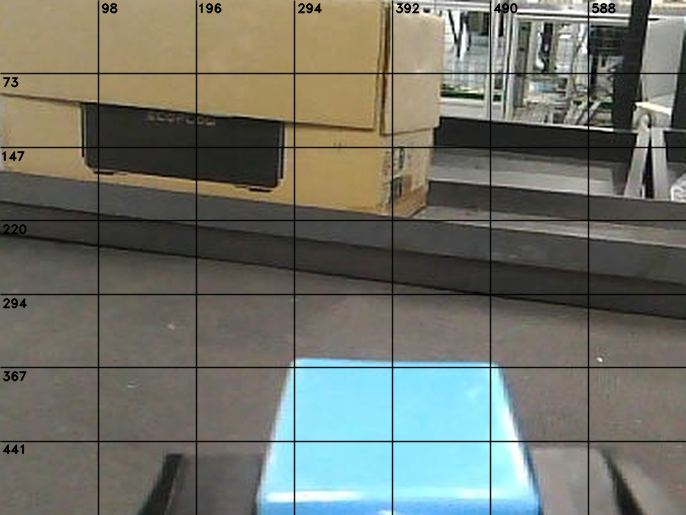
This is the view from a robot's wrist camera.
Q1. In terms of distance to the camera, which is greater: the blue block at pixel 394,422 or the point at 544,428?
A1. point at 544,428

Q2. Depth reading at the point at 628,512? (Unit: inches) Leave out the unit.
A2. 3.8

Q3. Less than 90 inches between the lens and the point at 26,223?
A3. Yes

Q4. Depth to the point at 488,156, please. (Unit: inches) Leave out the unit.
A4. 70.3

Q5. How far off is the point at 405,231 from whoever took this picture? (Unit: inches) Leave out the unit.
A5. 36.4

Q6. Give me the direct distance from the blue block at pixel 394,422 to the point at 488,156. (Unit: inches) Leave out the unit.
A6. 67.6

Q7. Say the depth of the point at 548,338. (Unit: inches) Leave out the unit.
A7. 33.0

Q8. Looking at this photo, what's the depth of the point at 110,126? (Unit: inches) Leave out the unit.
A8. 40.4

